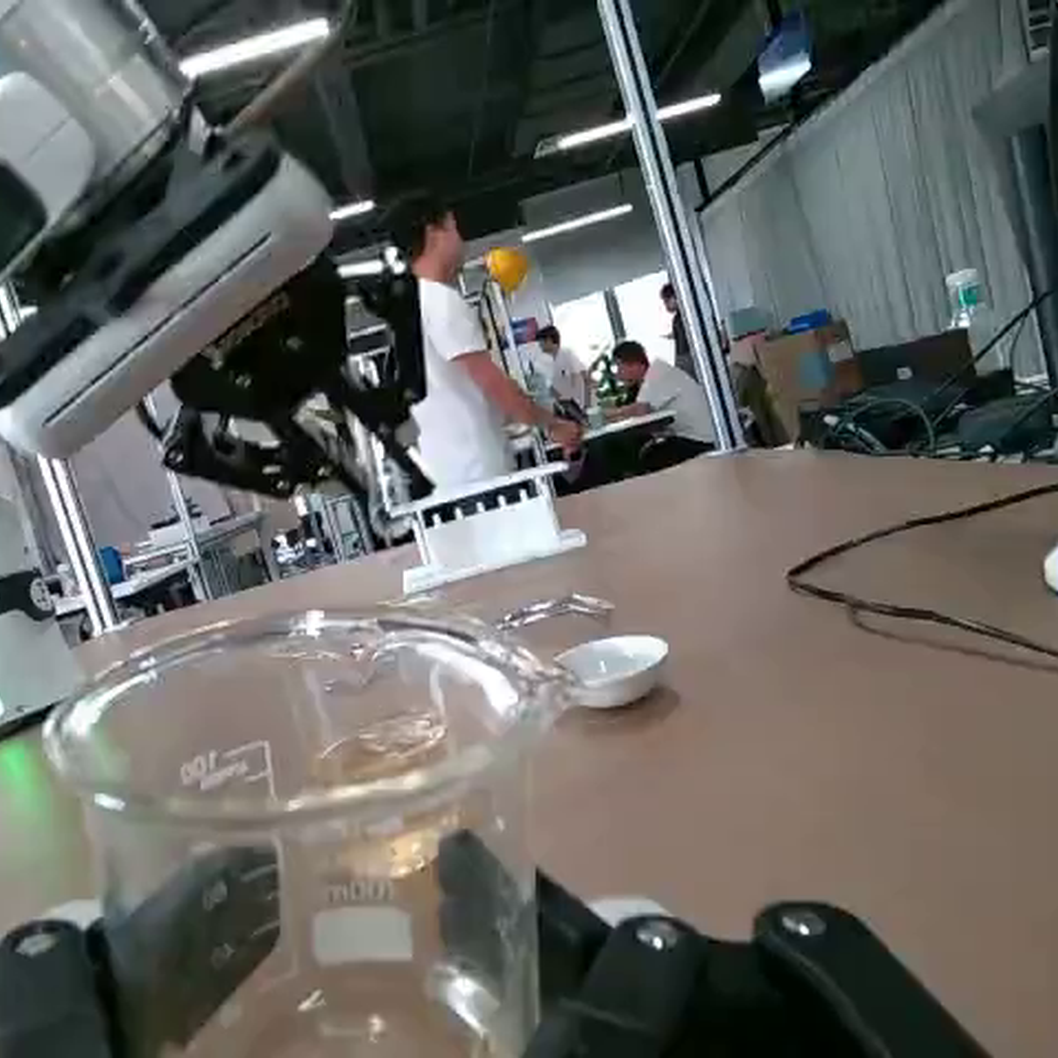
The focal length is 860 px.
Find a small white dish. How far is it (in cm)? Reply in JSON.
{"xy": [616, 671], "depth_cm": 45.8}
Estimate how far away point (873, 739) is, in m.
0.346
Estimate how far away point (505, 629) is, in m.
0.693
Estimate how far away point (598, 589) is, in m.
0.740
